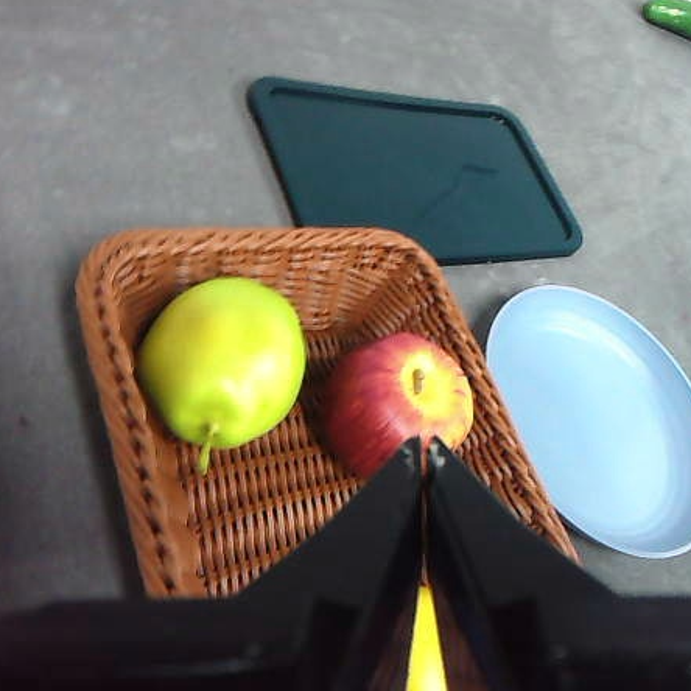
What is the projected distance from the fingertips to the black tray near (x=413, y=171) along the approach direction?
Still 17.6 inches.

How far away does the basket near (x=123, y=364) sit from the point where this was shot?
Around 11.3 inches.

Camera view: the basket near (x=123, y=364) left or right of the gripper?
Hmm, left.

